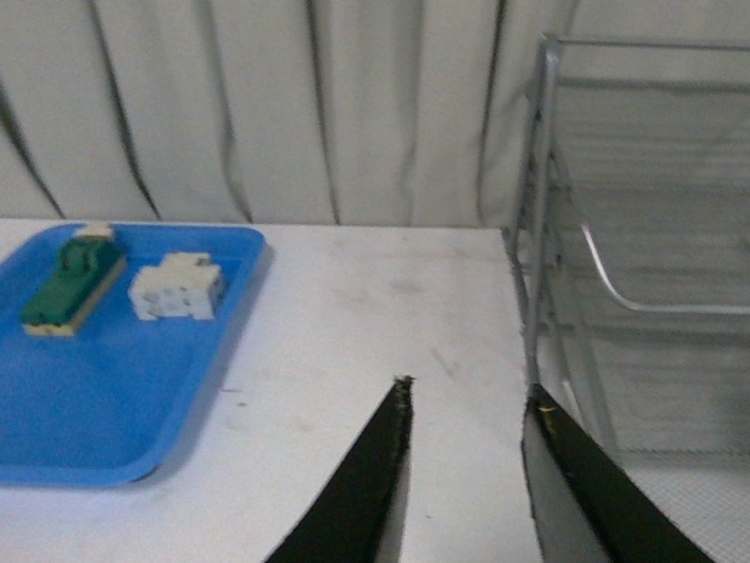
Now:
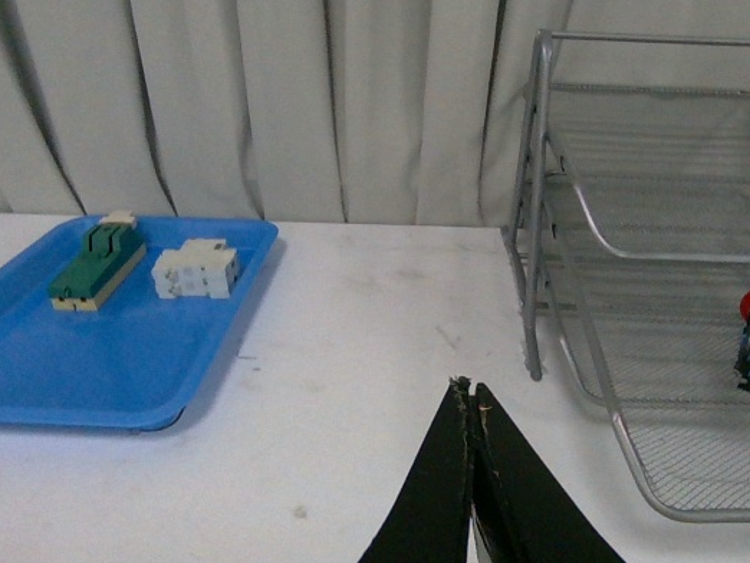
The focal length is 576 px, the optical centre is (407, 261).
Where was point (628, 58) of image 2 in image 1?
[641, 53]
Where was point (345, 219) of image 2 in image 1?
[337, 220]
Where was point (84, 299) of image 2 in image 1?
[58, 325]
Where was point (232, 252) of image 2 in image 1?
[214, 269]
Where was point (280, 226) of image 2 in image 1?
[268, 231]
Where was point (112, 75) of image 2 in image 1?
[80, 76]
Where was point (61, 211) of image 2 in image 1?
[36, 215]
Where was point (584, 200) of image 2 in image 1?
[592, 243]
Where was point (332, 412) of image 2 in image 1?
[321, 457]
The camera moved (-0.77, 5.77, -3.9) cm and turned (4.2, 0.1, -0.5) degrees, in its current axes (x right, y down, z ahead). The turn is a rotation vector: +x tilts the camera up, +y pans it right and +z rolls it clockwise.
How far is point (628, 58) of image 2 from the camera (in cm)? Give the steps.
Match in image 1: (641, 53)
Lens distortion: small
Without the rotation = (641, 53) rotated by (-4.2, -0.1, 0.5) degrees = (636, 102)
Shift in y = 102 - 58 = 44 px
Pixels from centre = 102 - 261 = -159 px
Depth = (focal length * move down - pixels from centre * move ahead) / shift = (576 * 5.77 - (-159) * (-3.9)) / 44 = (3323.52 - 620.1) / 44 = 2703.42 / 44 = 61.4 cm
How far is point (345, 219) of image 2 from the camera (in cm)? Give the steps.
Match in image 1: (337, 220)
Lens distortion: small
Without the rotation = (337, 220) rotated by (-4.2, -0.1, 0.5) degrees = (336, 262)
Shift in y = 262 - 219 = 43 px
Pixels from centre = 262 - 261 = 1 px
Depth = (focal length * move down - pixels from centre * move ahead) / shift = (576 * 5.77 - 1 * (-3.9)) / 43 = (3323.52 - (-3.9)) / 43 = 3327.42 / 43 = 77.4 cm
